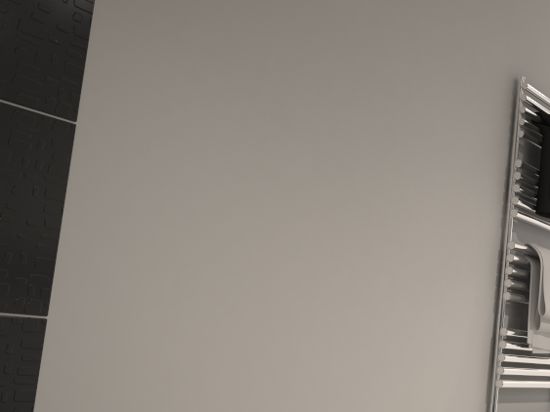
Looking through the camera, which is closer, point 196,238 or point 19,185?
point 19,185

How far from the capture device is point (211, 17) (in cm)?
149

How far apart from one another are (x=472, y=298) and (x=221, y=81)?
1.03 meters

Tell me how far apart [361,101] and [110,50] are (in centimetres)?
66

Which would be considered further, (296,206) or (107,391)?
(296,206)

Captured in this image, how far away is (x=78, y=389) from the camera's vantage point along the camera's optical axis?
50.8 inches

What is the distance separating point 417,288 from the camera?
6.58 feet

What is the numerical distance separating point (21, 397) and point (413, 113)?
1.12 meters

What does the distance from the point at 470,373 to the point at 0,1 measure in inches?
59.6

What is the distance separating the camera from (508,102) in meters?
2.37

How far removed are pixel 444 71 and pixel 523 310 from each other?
79 centimetres

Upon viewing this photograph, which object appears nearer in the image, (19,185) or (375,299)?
(19,185)

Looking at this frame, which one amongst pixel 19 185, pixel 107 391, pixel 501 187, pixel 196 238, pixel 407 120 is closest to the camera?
pixel 19 185

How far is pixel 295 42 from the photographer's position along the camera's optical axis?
1.66 meters

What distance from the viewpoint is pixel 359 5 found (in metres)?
1.82

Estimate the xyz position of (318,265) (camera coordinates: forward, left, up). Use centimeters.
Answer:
(172, -9, -12)

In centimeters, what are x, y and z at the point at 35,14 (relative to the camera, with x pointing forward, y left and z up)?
(123, 33, 26)

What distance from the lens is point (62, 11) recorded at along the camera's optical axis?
1261 mm

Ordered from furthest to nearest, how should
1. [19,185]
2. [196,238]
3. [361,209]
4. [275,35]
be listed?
1. [361,209]
2. [275,35]
3. [196,238]
4. [19,185]

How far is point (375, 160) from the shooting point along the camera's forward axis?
1869 millimetres

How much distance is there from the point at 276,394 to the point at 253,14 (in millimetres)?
702

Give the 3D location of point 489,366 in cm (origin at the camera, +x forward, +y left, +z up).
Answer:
(229, -58, -43)

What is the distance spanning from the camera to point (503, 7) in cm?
234
